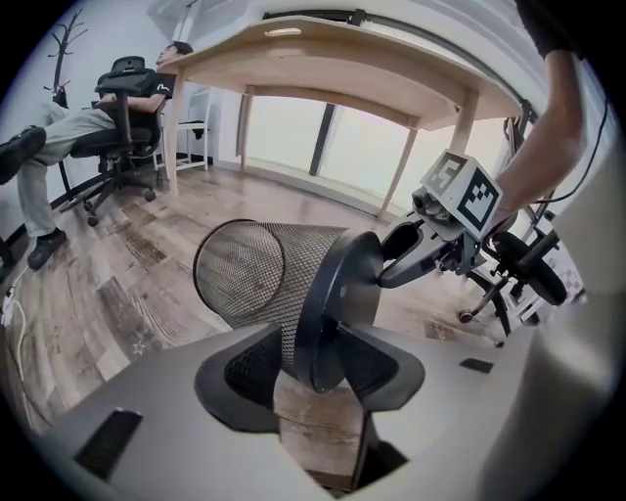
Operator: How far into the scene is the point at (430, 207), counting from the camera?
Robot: approx. 6.2 inches
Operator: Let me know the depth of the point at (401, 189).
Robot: approx. 47.1 inches
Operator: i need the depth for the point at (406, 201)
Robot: approx. 48.9 inches
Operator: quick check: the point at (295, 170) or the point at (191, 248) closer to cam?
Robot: the point at (191, 248)
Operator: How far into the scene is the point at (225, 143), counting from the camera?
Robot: approx. 46.4 inches
